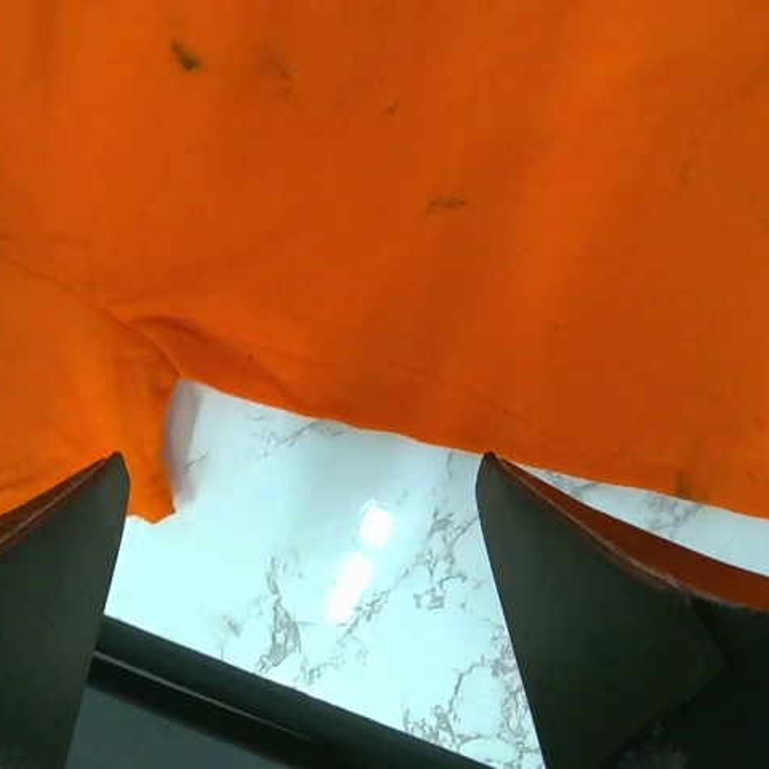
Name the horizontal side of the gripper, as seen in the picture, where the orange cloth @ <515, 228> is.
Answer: Right.
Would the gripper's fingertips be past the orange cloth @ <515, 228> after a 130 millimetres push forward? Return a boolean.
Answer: True
